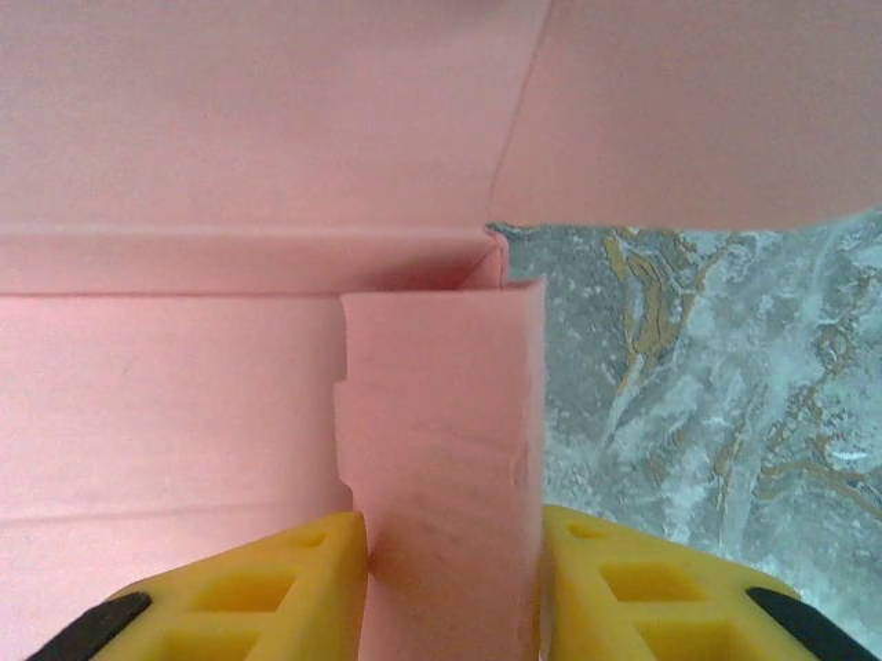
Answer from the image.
To bring the tool in line with the box at (195,281), nudge it left.
Looking down the gripper's axis, the fingertips are behind the box at (195,281) by 1 inch.
